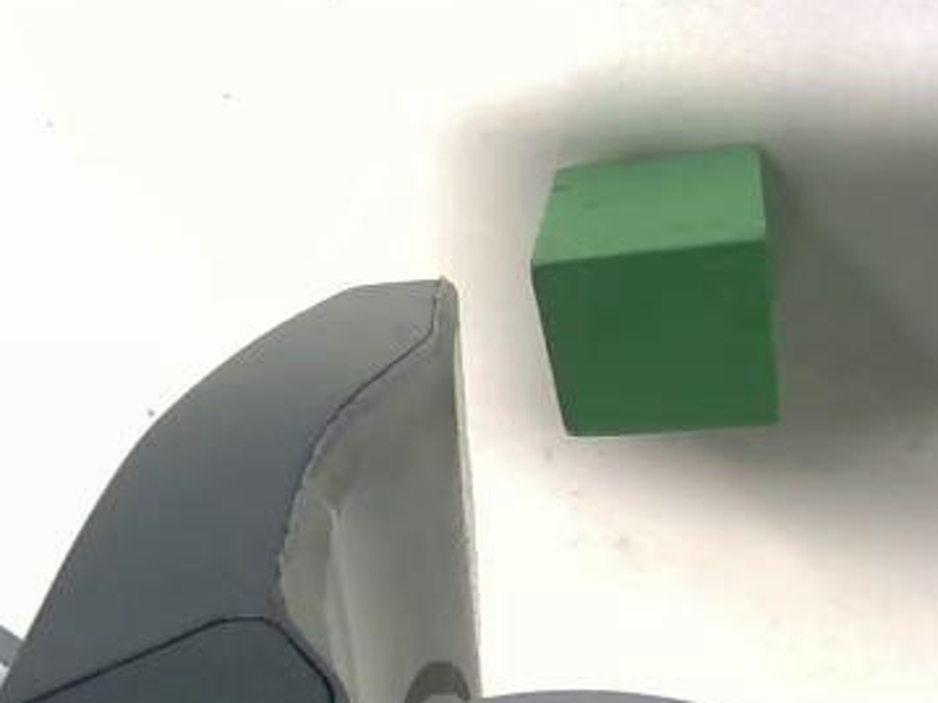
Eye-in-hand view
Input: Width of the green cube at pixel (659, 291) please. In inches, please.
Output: The green cube at pixel (659, 291) is roughly 1.6 in across.
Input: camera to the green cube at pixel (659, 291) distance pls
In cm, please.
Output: The green cube at pixel (659, 291) has a depth from the camera of 17.5 cm.
